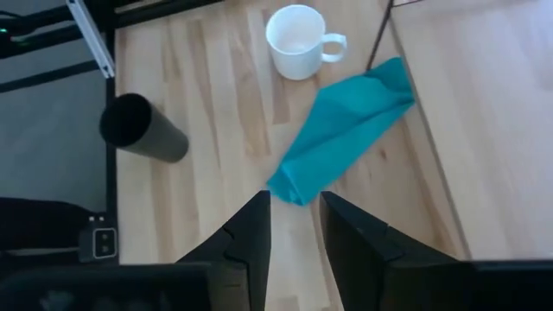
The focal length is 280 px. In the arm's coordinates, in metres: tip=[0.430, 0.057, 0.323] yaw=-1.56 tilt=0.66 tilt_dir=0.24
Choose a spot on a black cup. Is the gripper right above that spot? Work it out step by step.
Black cup: at (136, 130)
Going straight down, the gripper lands at: (321, 228)
Gap right in the picture ≈ -0.266 m
Gap up in the picture ≈ 0.143 m
Picture right, in the arm's axes = (cos(yaw), sin(yaw)) = (cos(-1.56), sin(-1.56)) = (0.011, -1.000)
Picture up, in the arm's axes = (-sin(yaw), cos(yaw)) = (1.000, 0.011)
Move = gap right × picture right + gap up × picture up = -0.266 × (0.011, -1.000) + 0.143 × (1.000, 0.011) = (0.140, 0.268) m
New position = tip + move = (0.430, 0.057) + (0.140, 0.268) = (0.570, 0.325) m
Length of the move = √(0.140² + 0.268²) = 0.302 m
Lined up (within 0.02 m)? 0.302 ≥ 0.02, so no
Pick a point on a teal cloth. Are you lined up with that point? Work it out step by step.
Teal cloth: at (359, 104)
Going straight down, the gripper lands at: (321, 228)
Gap right in the picture ≈ 0.069 m
Gap up in the picture ≈ 0.187 m
Picture right, in the arm's axes = (cos(yaw), sin(yaw)) = (cos(-1.56), sin(-1.56)) = (0.011, -1.000)
Picture up, in the arm's axes = (-sin(yaw), cos(yaw)) = (1.000, 0.011)
Move = gap right × picture right + gap up × picture up = 0.069 × (0.011, -1.000) + 0.187 × (1.000, 0.011) = (0.188, -0.067) m
New position = tip + move = (0.430, 0.057) + (0.188, -0.067) = (0.618, -0.010) m
Length of the move = √(0.188² + (-0.067)²) = 0.200 m
Lined up (within 0.02 m)? 0.200 ≥ 0.02, so no
